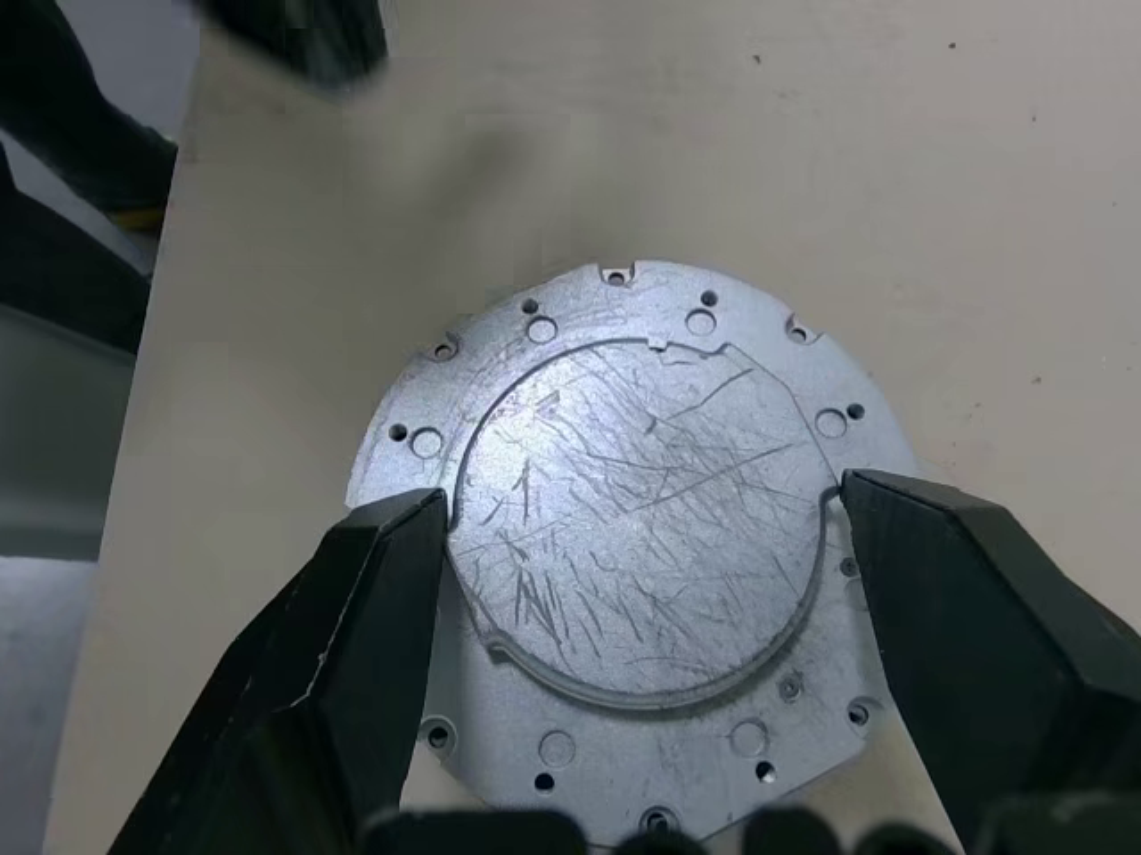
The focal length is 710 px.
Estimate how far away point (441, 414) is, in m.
0.107
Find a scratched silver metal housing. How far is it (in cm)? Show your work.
Location: (639, 435)
Opposite edges: (567, 274), (735, 819)
Size in pixels = √((735 - 567)² + (819 - 274)²) = 570 px
Real size ≈ 8.2 cm
Depth = focal length × real size / size in pixels = 710 × 8.2 / 570 = 10.2 cm
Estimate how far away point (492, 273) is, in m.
0.153
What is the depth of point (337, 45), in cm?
9.3
